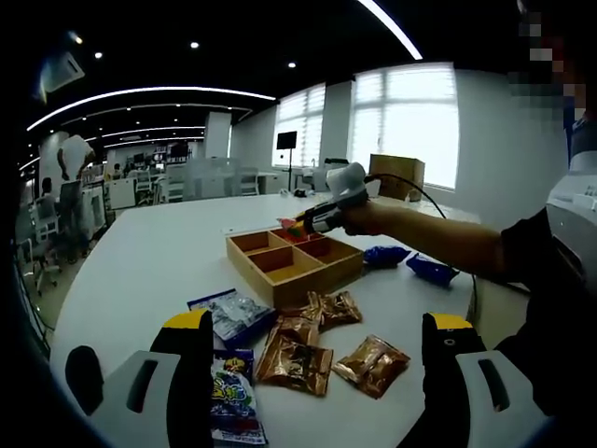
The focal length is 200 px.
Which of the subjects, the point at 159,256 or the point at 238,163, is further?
the point at 238,163

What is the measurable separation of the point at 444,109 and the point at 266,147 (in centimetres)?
427.9

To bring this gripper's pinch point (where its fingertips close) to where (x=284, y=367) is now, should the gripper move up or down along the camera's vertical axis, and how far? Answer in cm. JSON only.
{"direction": "down", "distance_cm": 9.3}

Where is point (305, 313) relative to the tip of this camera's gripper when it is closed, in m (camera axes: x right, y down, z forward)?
(-0.008, 0.062, 0.106)

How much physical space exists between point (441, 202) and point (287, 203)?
80.53 inches

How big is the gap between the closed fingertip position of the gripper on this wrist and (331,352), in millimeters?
117

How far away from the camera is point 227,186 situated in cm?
131.1

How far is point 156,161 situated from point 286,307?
6661 millimetres

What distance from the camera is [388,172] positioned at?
1.707m

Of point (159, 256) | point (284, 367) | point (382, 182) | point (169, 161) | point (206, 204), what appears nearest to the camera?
point (284, 367)

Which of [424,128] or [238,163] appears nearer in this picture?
[238,163]

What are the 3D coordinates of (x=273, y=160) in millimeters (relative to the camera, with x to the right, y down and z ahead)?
(-1006, -1597, 4638)

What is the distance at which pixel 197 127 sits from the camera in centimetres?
507.3

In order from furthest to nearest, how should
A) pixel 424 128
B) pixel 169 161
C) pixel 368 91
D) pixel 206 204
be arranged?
pixel 169 161 → pixel 368 91 → pixel 424 128 → pixel 206 204

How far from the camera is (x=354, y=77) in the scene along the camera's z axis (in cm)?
265.8

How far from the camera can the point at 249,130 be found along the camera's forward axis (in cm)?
544.6

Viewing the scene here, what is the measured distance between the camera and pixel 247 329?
0.191 meters

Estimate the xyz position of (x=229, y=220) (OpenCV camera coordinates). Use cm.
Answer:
(-30.2, -1.3, 65.8)

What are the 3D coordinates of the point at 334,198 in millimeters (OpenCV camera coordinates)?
(39, -50, 376)

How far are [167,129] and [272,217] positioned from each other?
21.620ft

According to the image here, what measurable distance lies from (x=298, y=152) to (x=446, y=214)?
3.472 metres

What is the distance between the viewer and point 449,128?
5.960 ft

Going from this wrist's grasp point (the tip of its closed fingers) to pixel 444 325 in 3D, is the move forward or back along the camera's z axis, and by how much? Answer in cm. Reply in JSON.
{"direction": "back", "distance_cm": 5.2}

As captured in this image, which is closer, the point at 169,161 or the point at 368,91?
the point at 368,91

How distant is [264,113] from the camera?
4776 millimetres

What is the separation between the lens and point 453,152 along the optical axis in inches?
72.89

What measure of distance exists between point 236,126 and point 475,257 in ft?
24.698
